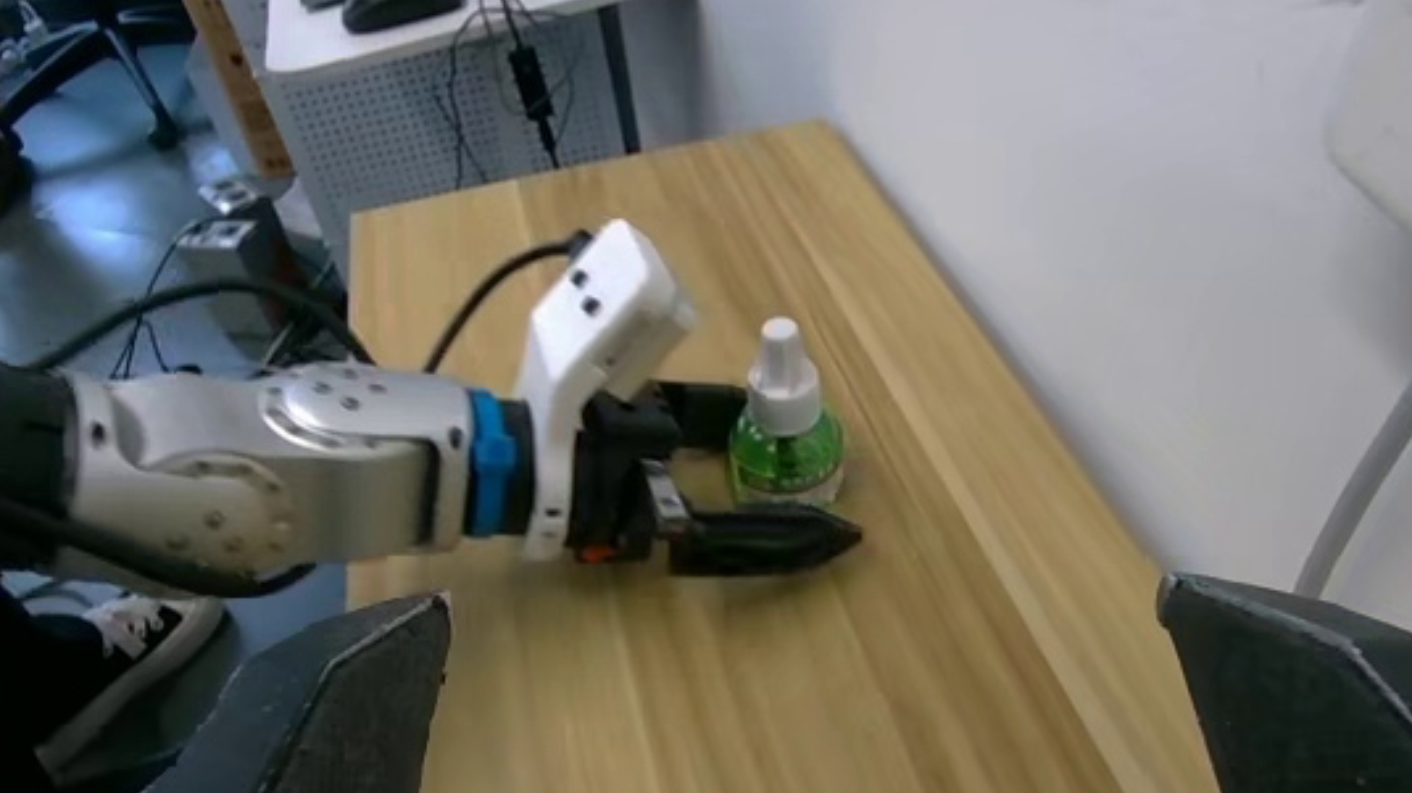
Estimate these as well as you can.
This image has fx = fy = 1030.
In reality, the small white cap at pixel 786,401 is 2.6 centimeters wide.
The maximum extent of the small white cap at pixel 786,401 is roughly 4.4 centimeters.
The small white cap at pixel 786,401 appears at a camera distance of 38.6 centimeters.
